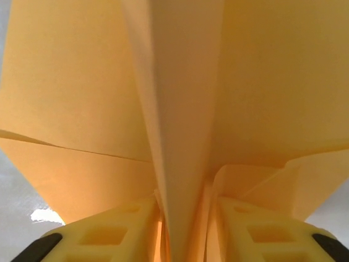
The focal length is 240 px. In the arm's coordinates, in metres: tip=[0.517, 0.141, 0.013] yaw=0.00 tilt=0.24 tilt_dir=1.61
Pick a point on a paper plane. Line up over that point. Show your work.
Paper plane: pixel (186, 89)
Going straight down, the gripper lands at: (188, 207)
Error right in the picture ≈ 0.000 m
Error up in the picture ≈ 0.046 m
Picture right, in the arm's axes = (cos(yaw), sin(yaw)) = (cos(0.00), sin(0.00)) = (1.000, 0.000)
Picture up, in the arm's axes = (-sin(yaw), cos(yaw)) = (0.000, 1.000)
Move = error right × picture right + error up × picture up = 0.000 × (1.000, 0.000) + 0.046 × (0.000, 1.000) = (0.000, 0.046) m
Target = tip + move = (0.517, 0.141) + (0.000, 0.046) = (0.517, 0.187) m
Length of the move = √(0.000² + 0.046²) = 0.046 m
Already lined up (within 0.02 m)? 0.046 ≥ 0.02, so no
